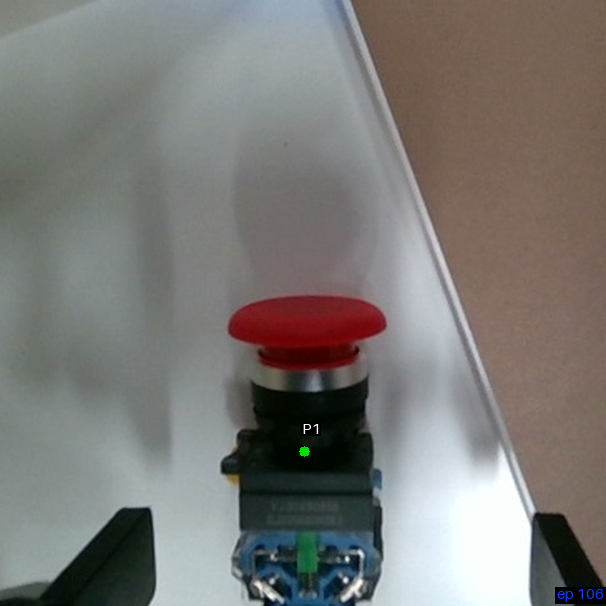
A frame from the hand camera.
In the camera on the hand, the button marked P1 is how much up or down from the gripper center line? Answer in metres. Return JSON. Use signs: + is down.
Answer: {"down_m": -0.022}
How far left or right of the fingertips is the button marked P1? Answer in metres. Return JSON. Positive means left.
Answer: {"left_m": 0.011}
